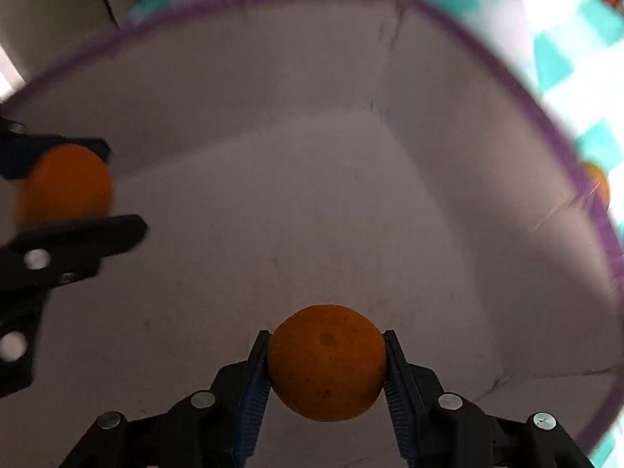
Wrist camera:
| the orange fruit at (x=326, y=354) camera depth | 92 millimetres |
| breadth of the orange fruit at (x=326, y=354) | 37 millimetres |
